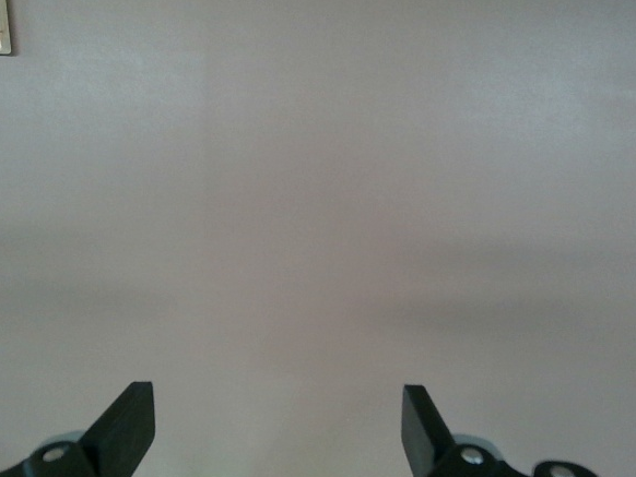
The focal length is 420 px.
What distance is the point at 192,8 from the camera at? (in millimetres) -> 487
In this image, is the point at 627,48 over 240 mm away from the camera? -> Yes.
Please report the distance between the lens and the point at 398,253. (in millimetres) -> 558
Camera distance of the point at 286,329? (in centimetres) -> 58.0
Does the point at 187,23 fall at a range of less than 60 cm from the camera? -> Yes.
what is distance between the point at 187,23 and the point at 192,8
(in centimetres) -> 1.8
